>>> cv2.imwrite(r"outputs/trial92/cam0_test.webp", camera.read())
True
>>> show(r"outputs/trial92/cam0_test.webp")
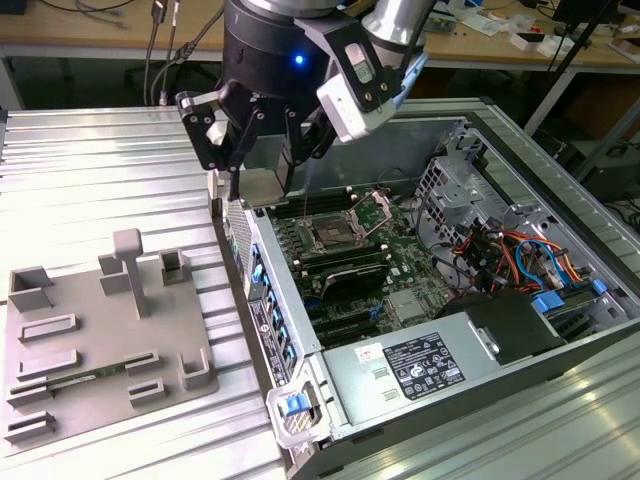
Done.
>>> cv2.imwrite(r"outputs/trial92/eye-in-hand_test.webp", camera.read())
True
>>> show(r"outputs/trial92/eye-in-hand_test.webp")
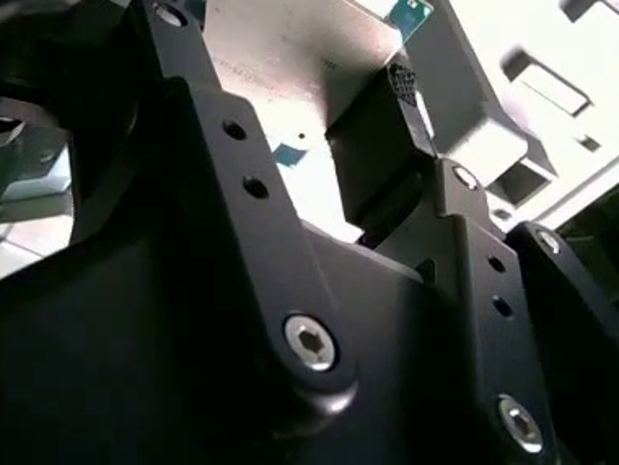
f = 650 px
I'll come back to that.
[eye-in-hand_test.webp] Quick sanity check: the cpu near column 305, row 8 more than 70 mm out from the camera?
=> Yes.
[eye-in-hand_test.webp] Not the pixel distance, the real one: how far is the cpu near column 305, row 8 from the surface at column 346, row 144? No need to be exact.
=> 34 mm.
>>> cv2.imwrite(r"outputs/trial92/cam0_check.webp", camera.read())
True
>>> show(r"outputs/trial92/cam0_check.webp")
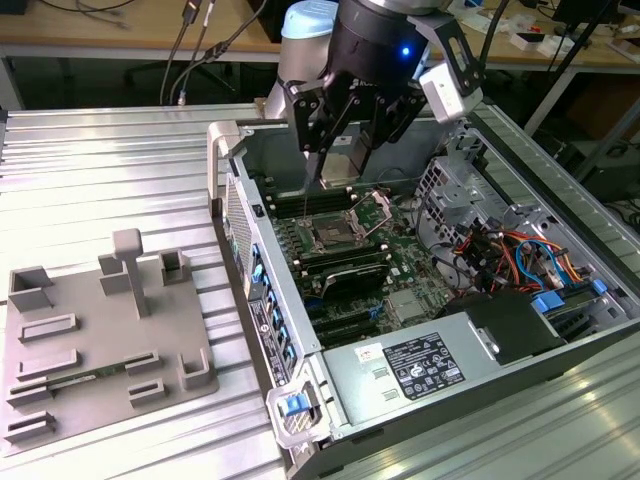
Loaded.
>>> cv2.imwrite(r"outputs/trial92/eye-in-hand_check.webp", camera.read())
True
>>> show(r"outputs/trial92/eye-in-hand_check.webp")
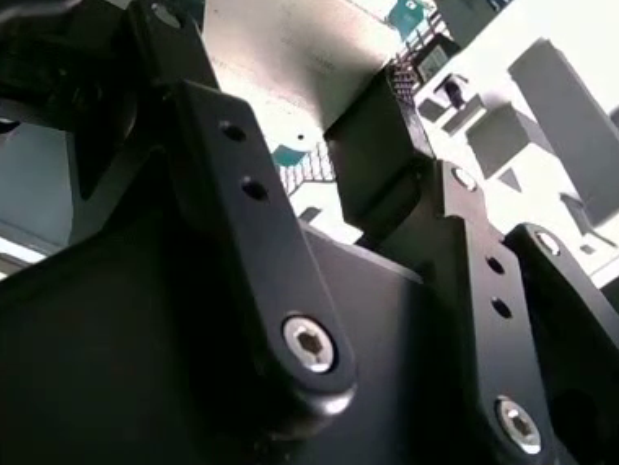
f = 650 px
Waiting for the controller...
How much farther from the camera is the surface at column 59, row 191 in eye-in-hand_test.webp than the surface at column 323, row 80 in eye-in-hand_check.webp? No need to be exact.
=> 110 mm.
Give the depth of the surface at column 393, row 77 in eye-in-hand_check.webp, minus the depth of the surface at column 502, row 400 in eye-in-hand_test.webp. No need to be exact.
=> 65 mm.
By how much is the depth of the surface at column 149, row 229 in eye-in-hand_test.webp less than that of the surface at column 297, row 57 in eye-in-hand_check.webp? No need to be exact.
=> 66 mm.
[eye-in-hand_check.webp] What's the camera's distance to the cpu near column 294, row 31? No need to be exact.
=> 144 mm.
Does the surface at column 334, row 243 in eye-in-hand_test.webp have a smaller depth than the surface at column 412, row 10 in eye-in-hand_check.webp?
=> Yes.
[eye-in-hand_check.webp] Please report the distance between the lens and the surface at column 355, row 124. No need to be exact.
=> 154 mm.
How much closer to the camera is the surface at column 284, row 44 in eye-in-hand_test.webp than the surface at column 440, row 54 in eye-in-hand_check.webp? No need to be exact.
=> 77 mm.
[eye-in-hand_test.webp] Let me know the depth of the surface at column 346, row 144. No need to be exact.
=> 158 mm.
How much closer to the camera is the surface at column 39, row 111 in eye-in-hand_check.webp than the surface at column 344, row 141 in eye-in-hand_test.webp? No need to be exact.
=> 53 mm.
